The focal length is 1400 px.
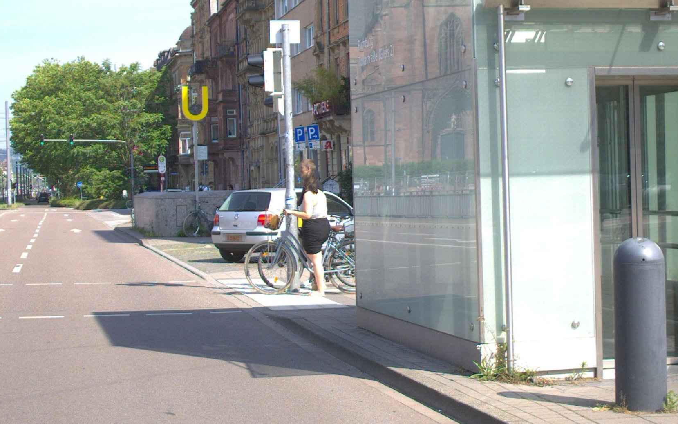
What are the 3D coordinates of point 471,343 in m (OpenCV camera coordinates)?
(0.94, 0.93, 10.00)

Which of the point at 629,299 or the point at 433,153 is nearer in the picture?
the point at 629,299

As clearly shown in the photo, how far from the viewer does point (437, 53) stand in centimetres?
1052

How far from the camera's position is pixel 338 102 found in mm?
67845

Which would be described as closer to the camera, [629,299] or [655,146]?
[629,299]

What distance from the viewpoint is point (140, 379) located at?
10601 mm

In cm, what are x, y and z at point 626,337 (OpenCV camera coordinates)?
(164, 71, 801)

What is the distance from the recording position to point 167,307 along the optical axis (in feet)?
54.6

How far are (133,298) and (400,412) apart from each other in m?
9.67

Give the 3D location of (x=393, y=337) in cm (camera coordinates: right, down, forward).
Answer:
(46, 106, 1192)

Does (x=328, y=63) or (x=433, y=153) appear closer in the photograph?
(x=433, y=153)

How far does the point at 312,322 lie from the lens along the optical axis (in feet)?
44.8

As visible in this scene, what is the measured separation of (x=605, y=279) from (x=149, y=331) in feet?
18.7

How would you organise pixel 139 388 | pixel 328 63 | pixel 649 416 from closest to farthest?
1. pixel 649 416
2. pixel 139 388
3. pixel 328 63

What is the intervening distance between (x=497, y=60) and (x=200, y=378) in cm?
327

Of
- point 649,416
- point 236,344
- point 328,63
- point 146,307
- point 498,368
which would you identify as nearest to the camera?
point 649,416

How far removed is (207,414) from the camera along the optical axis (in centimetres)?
901

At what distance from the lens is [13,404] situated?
9.58m

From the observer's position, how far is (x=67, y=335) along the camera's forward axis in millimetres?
13683

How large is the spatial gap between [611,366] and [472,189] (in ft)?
5.13

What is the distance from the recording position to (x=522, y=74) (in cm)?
953

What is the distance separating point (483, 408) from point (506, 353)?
101 cm

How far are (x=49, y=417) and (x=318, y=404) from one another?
176 cm
